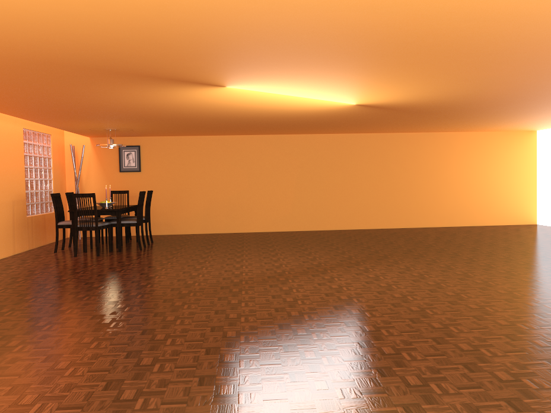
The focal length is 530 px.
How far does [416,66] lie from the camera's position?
12.4 feet

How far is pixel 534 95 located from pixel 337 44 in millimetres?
3118

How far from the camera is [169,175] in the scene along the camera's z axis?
918cm

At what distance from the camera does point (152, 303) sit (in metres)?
4.01

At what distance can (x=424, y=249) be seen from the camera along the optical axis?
664 centimetres

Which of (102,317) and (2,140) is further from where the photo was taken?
(2,140)

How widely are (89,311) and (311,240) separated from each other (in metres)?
4.50

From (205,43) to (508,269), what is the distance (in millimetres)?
3679

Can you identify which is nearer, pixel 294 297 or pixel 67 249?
pixel 294 297

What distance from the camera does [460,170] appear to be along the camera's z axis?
9465 mm

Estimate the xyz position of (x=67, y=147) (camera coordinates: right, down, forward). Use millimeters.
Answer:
(-3552, -1006, 9058)

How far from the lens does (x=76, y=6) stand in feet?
7.78

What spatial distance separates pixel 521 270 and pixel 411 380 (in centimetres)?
316

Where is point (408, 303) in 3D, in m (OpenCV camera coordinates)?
(0.97, 0.70, 3.82)

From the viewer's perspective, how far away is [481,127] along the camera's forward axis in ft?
28.5

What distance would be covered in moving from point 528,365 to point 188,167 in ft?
24.2

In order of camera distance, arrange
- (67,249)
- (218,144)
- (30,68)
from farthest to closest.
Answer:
(218,144) > (67,249) > (30,68)

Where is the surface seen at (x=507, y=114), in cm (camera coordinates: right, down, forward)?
(303, -121, 681)

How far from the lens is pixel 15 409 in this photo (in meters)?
2.18

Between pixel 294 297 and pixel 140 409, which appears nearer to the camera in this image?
pixel 140 409

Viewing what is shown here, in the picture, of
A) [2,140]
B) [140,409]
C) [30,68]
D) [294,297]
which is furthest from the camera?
[2,140]

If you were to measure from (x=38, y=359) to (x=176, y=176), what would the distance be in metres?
6.54

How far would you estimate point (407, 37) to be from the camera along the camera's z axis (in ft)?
9.75
